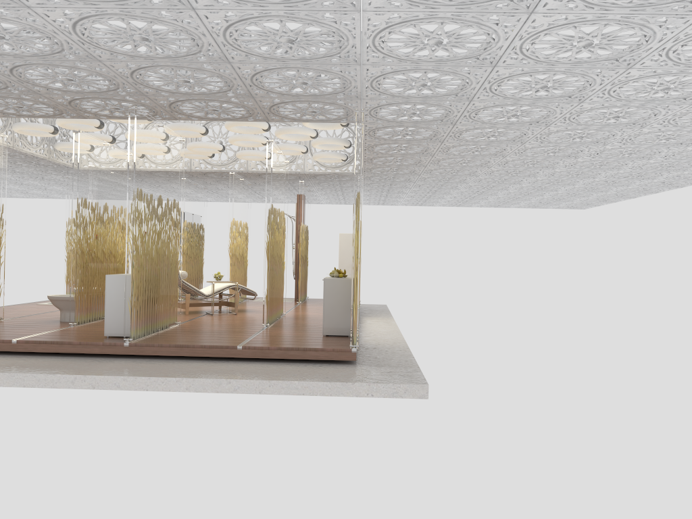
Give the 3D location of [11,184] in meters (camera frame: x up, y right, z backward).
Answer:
(2.04, -9.07, -16.26)

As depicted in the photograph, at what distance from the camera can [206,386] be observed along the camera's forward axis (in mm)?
5571

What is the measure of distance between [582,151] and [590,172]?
2.54 metres

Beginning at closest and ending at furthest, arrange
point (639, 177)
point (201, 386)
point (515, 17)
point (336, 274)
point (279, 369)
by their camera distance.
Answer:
point (515, 17) → point (201, 386) → point (279, 369) → point (336, 274) → point (639, 177)

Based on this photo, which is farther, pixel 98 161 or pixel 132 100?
pixel 98 161

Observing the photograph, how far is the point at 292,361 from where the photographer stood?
21.6 feet

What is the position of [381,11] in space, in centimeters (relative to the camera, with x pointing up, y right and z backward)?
(181, 26, -439)

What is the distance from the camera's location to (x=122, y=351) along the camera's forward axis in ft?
21.4

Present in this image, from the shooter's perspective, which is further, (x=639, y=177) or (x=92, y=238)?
(x=639, y=177)

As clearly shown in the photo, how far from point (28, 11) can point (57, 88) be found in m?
2.28

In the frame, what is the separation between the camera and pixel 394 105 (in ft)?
23.1

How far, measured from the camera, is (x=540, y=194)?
16.0 m

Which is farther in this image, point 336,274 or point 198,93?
point 336,274

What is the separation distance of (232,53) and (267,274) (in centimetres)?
364

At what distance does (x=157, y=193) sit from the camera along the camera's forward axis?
288 inches

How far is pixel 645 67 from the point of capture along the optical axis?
5505mm

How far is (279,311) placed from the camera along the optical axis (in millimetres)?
9338

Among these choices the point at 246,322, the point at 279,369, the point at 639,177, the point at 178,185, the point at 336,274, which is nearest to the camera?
the point at 279,369

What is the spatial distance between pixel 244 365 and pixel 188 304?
12.6ft

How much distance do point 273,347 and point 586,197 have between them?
12.6 meters

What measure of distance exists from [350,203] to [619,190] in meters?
8.14

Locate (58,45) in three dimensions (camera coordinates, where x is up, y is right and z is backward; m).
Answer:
(1.88, -2.52, -5.26)

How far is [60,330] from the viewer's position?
24.5ft
